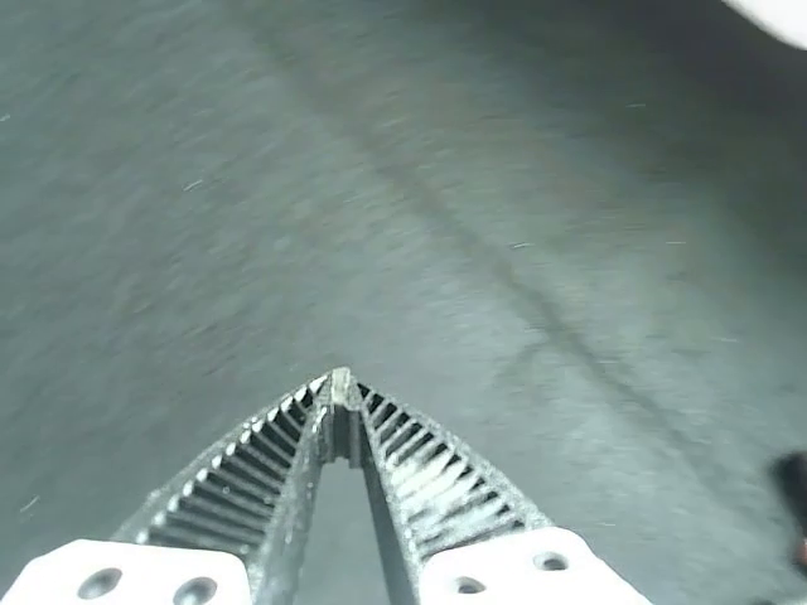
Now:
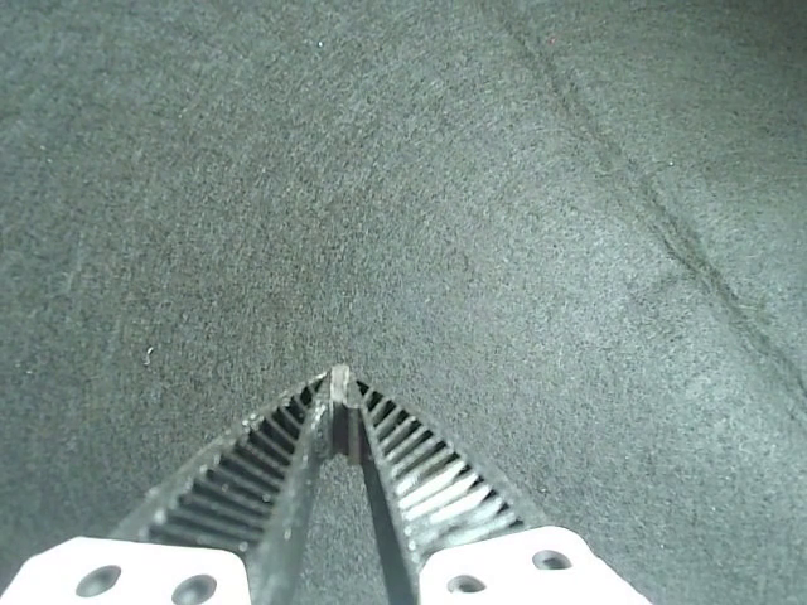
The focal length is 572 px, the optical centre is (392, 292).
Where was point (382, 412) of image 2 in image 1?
on the gripper
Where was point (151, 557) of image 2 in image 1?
on the gripper
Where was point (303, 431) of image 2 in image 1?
on the gripper
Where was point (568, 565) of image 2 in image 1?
on the gripper
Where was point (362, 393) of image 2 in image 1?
on the gripper
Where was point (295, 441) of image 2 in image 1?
on the gripper
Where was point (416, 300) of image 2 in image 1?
hidden
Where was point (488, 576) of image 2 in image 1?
on the gripper
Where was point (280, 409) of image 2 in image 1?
on the gripper
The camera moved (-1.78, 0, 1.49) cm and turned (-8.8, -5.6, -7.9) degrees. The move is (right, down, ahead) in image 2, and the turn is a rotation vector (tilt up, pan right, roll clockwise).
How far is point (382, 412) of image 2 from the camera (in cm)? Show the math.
Match in image 1: it moves with the camera, so can't triangulate
Depth ≈ 11.5 cm
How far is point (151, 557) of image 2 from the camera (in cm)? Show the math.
Match in image 1: it moves with the camera, so can't triangulate
Depth ≈ 7.2 cm
